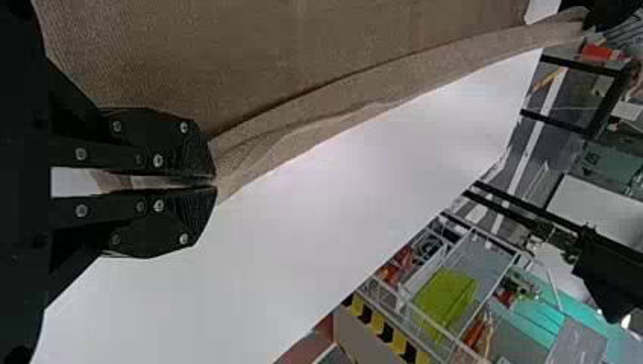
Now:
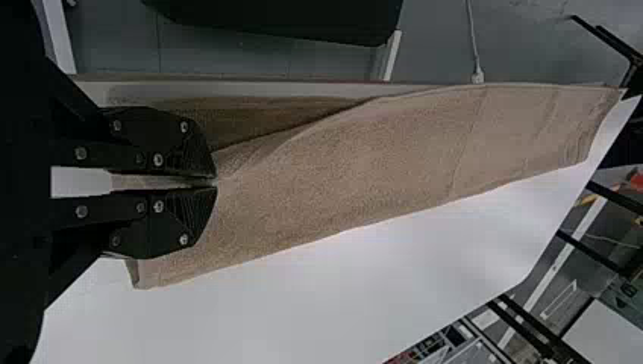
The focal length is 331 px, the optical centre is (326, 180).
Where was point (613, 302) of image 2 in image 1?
[581, 173]
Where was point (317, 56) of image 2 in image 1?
out of view
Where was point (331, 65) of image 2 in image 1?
out of view
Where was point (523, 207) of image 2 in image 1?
[492, 74]
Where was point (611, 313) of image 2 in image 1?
[581, 183]
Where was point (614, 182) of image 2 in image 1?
[570, 55]
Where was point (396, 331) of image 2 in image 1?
[397, 224]
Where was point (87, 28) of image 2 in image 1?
out of view
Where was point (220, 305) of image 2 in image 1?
[218, 219]
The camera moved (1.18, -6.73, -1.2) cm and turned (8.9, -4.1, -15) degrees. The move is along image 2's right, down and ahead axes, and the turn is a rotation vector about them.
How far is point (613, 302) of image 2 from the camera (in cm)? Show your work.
In image 1: (581, 173)
Lens distortion: small
Without the rotation = (581, 173) rotated by (-8.9, 4.1, 15) degrees = (614, 301)
Disparity in x = 614 − 613 = 1 px, too small to triangulate
Estimated depth ≈ 966.0 cm
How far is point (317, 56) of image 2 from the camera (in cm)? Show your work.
In image 1: out of view, so can't triangulate
Estimated depth ≈ 114.2 cm
